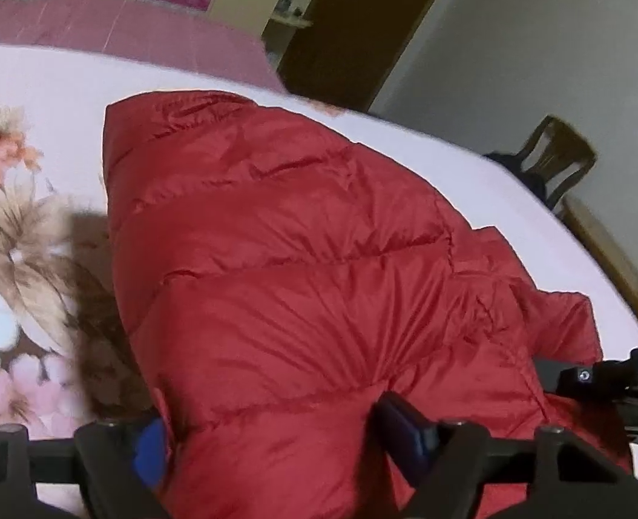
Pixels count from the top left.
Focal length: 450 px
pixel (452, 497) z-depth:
7 cm
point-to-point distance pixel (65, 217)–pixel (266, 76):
135 cm
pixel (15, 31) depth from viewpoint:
100 cm
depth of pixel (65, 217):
26 cm
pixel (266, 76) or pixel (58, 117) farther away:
pixel (266, 76)
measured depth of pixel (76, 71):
40 cm
